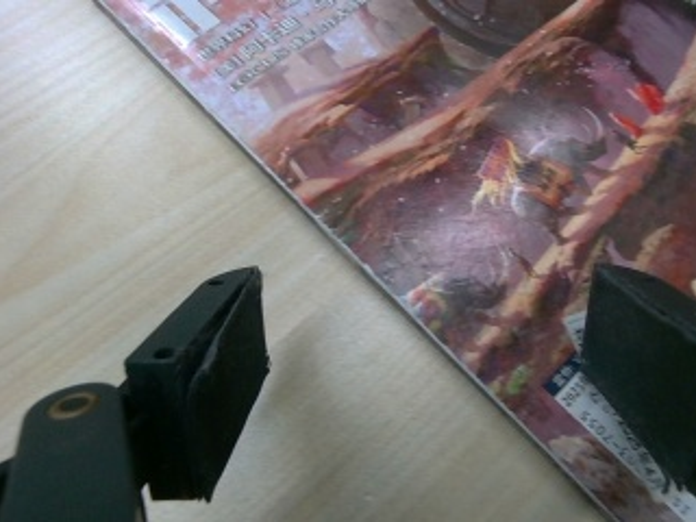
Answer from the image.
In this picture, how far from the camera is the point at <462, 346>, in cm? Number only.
11
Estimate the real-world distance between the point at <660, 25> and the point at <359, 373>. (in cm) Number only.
14
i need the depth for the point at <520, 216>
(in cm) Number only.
12
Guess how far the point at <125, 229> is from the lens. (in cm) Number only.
14
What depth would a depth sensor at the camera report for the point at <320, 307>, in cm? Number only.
12
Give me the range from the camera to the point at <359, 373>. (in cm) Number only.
11
